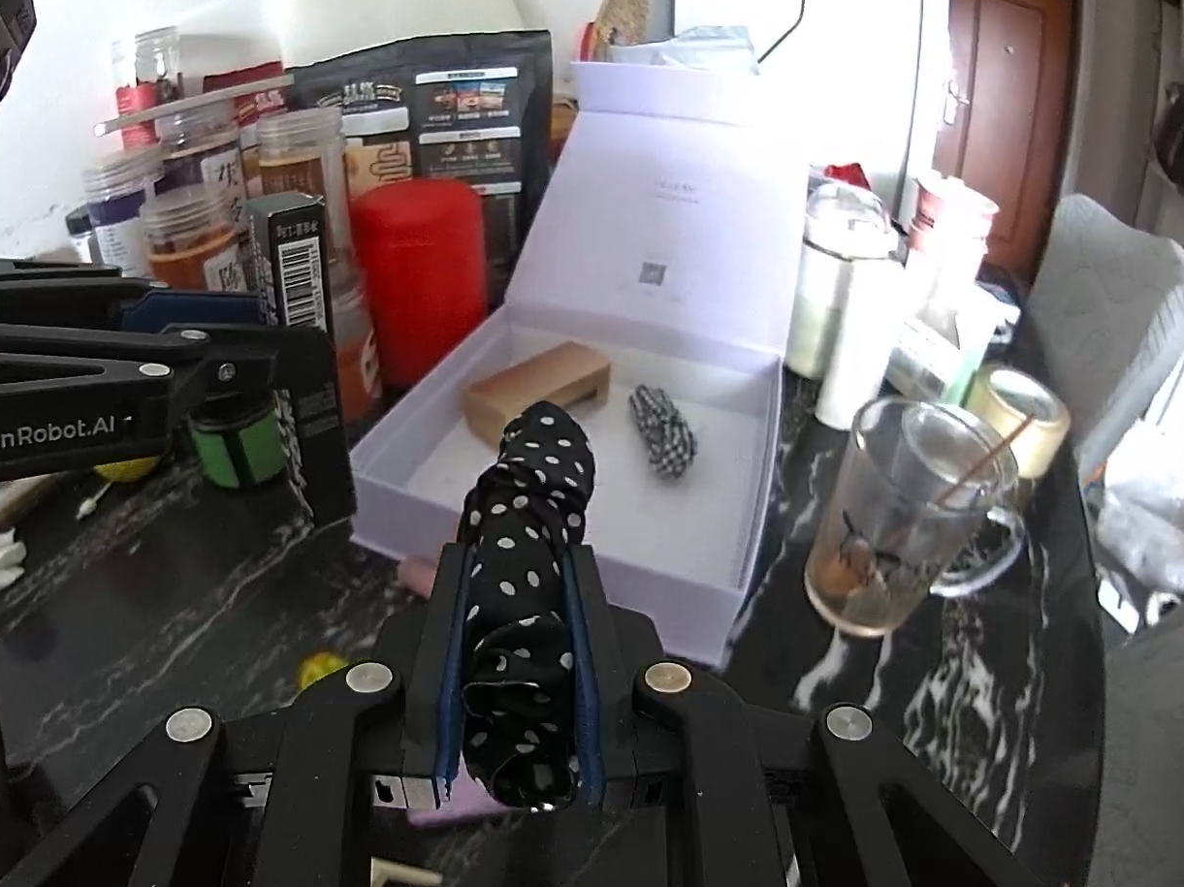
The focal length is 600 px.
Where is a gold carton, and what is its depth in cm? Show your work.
Position in the image: (535, 381)
Edge pixels: (465, 422), (608, 359)
Size in the image = √((608 - 465)² + (422 - 359)²) = 156 px
Physical size ≈ 11.4 cm
Depth = focal length × physical size / size in the image = 600 × 11.4 / 156 = 43.8 cm
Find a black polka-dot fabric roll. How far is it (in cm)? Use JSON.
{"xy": [530, 507], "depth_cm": 12.6}
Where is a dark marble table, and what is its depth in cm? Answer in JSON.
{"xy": [966, 712], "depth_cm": 22.1}
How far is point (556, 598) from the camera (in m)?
0.105
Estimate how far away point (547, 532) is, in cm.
12.1
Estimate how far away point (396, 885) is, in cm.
18.3
